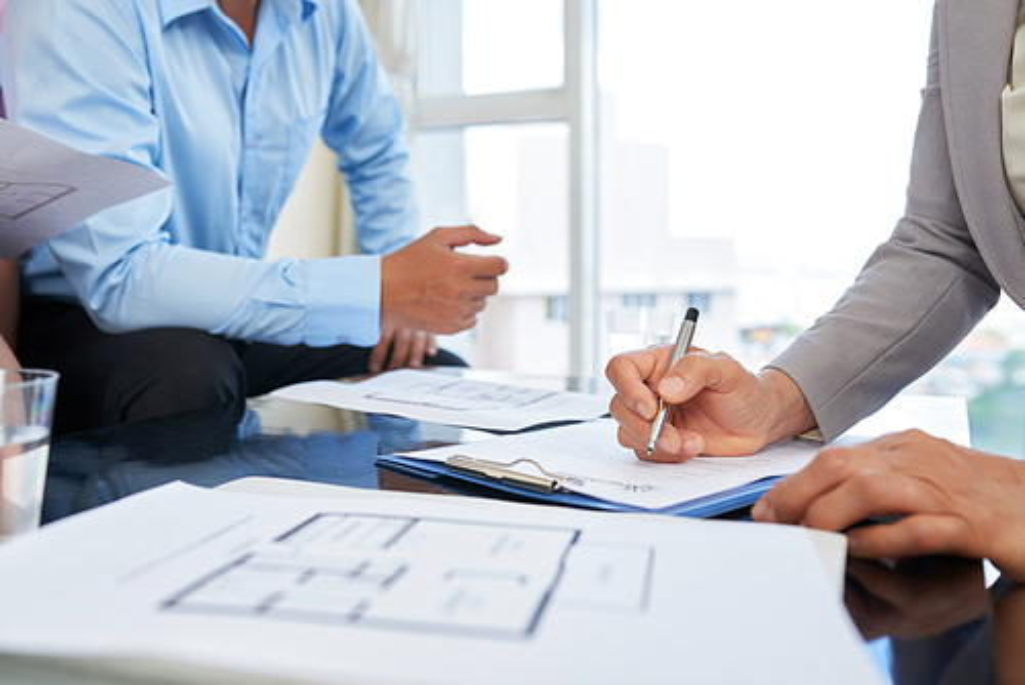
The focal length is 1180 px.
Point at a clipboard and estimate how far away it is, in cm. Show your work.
Location: (562, 489)
Edge pixels: (378, 464), (755, 501)
Span in the image = sqrt((755 - 378)^2 + (501 - 464)^2) = 379 px
Real span: about 24.1 cm
Distance = focal length * real span / span in the image = 1180 * 24.1 / 379 = 75.0 cm
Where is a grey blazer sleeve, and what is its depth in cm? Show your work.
Location: (898, 292)
Edge pixels: (829, 439), (935, 21)
Span in the image = sqrt((935 - 829)^2 + (439 - 21)^2) = 431 px
Real span: about 34.3 cm
Distance = focal length * real span / span in the image = 1180 * 34.3 / 431 = 93.9 cm
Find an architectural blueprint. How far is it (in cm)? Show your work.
Location: (449, 398)
Edge pixels: (277, 390), (605, 411)
Span in the image = sqrt((605 - 277)^2 + (411 - 390)^2) = 329 px
Real span: about 30.1 cm
Distance = focal length * real span / span in the image = 1180 * 30.1 / 329 = 108.0 cm
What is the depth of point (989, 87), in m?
0.93
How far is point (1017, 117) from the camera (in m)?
0.91
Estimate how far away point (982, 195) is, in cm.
93.1
